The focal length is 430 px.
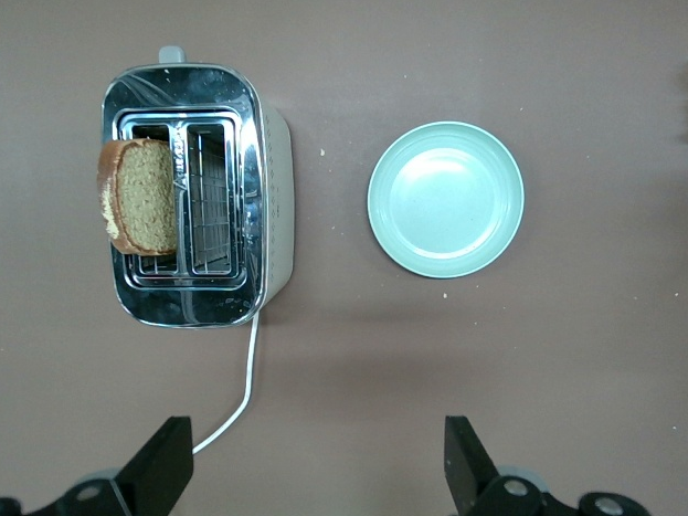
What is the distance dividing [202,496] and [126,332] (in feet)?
0.90

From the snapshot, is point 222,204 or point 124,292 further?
point 222,204

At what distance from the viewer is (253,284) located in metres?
0.41

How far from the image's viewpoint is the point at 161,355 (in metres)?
0.61

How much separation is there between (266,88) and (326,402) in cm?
43.8

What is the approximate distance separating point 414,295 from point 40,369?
1.821 feet

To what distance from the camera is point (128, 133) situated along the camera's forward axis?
1.296ft

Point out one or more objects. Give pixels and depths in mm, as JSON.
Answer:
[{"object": "toaster", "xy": [271, 170], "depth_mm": 423}]

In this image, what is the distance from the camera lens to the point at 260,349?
0.60 metres

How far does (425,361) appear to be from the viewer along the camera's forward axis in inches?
23.50

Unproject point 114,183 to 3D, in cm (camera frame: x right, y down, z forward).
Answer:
(-19.0, -6.1, 35.3)

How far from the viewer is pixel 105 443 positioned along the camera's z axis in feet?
2.08

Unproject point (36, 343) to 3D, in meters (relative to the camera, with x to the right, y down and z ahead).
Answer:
(-0.446, 0.124, 0.618)

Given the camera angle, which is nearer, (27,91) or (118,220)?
(118,220)

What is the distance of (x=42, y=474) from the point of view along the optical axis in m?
0.64

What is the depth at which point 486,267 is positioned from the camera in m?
0.58

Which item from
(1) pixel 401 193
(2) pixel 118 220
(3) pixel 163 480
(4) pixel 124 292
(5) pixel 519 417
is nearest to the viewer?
(3) pixel 163 480

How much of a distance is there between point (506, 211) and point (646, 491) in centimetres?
46.1
